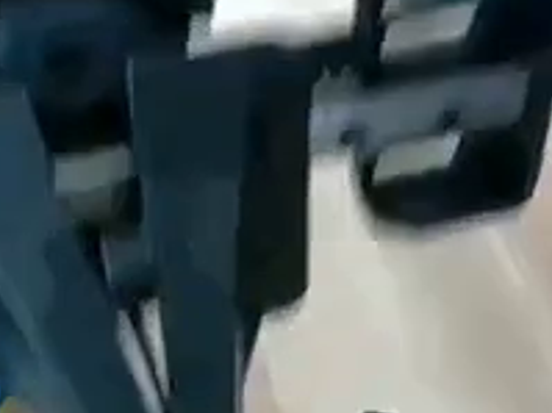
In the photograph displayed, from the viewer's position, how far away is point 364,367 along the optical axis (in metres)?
0.256

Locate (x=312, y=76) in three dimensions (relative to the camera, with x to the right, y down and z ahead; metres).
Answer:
(0.006, -0.023, 0.166)

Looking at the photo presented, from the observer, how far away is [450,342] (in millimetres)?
264

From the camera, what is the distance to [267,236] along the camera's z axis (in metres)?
0.151

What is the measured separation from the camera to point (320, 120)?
0.563 ft

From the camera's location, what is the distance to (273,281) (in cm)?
15.3

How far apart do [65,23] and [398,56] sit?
0.204ft

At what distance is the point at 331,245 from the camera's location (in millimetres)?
297

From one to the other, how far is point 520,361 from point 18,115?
0.172 metres

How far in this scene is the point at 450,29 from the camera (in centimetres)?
17.9

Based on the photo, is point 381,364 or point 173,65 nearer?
point 173,65

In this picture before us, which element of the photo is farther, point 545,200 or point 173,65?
point 545,200

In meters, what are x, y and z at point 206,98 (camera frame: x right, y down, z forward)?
(-0.011, -0.017, 0.143)

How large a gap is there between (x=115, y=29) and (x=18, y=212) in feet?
0.132

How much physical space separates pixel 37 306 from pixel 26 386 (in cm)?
1.9

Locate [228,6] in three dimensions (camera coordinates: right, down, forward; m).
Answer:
(-0.024, -0.094, 0.438)

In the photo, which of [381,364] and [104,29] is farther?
[381,364]

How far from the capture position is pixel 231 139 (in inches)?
5.61

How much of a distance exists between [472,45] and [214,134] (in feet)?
0.201

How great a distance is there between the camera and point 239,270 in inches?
5.60

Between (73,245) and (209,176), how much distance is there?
25 mm

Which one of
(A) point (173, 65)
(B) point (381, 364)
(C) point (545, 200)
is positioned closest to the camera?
(A) point (173, 65)

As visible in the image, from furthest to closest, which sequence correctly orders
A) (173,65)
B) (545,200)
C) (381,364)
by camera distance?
1. (545,200)
2. (381,364)
3. (173,65)
